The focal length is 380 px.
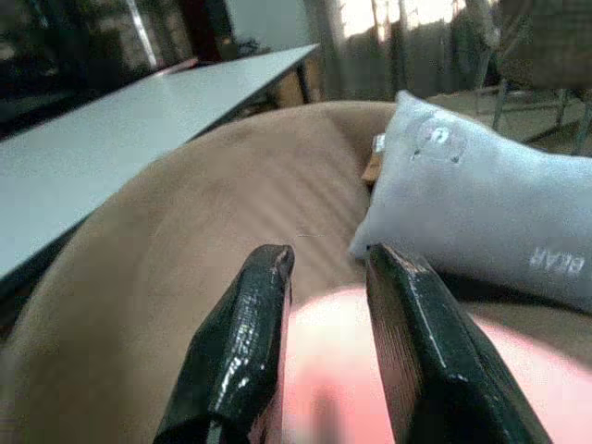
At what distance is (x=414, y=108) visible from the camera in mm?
569

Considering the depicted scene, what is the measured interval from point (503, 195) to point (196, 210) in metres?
0.387

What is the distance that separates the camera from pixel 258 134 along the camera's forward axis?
55.0 cm

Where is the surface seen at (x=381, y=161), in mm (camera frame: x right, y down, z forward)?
(128, -93, 586)

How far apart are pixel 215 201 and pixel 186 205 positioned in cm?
3.6

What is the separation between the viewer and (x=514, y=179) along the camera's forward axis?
49.2cm

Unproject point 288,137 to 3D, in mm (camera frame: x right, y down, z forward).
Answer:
(-16, -127, 571)

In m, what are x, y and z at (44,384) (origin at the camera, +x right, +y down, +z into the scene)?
(-0.186, 0.119, 0.278)

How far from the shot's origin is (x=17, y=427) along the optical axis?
0.262 metres

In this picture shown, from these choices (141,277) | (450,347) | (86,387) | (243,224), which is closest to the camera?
(450,347)

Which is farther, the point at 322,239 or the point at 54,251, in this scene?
the point at 322,239

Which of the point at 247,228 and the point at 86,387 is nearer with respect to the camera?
the point at 86,387

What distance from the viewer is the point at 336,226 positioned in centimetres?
54.8

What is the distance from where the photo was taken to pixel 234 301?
0.069 m

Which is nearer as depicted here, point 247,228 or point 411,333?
point 411,333

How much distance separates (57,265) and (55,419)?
0.143 meters

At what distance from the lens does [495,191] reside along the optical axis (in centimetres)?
49.2

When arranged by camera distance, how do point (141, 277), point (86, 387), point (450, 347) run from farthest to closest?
point (141, 277) → point (86, 387) → point (450, 347)

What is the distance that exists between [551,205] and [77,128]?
0.963 metres

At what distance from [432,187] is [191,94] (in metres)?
0.650

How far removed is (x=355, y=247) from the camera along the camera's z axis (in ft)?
1.789

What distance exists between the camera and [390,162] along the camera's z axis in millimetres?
545

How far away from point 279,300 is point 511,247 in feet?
1.645
